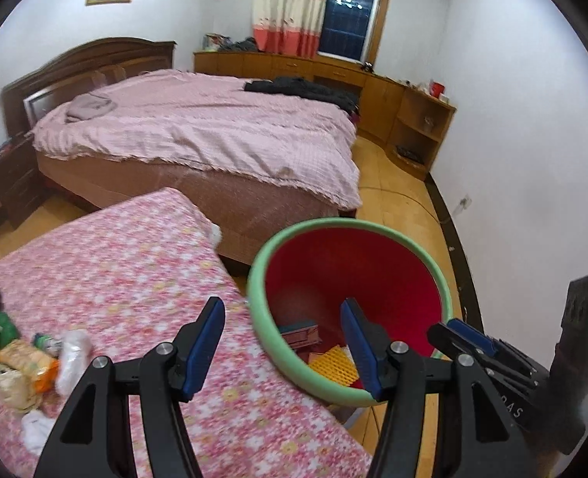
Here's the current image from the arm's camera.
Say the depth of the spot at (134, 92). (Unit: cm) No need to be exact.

122

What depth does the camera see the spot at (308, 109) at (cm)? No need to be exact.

103

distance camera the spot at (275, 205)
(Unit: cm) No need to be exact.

63

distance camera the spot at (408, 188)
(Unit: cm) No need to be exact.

183

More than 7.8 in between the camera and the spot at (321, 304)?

Yes.

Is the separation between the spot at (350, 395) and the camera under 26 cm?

Yes.

